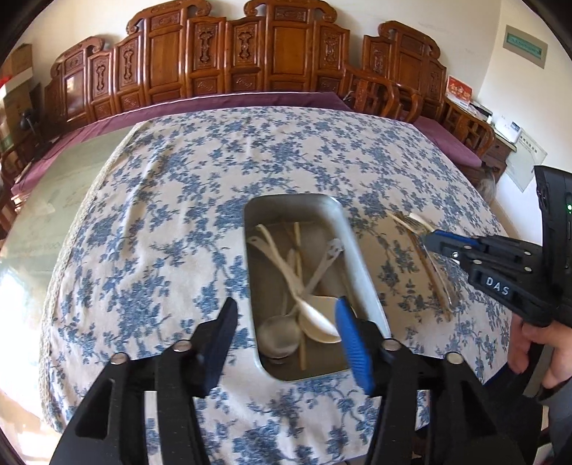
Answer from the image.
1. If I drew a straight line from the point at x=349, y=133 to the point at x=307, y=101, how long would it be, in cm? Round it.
It comes to 62 cm.
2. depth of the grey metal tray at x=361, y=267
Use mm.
That's 233 mm.
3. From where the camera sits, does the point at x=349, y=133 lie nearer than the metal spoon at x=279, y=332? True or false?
false
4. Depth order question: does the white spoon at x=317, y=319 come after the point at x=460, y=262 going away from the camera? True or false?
true
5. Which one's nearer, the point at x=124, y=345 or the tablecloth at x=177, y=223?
I'd say the point at x=124, y=345.
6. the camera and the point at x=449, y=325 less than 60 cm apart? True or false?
true
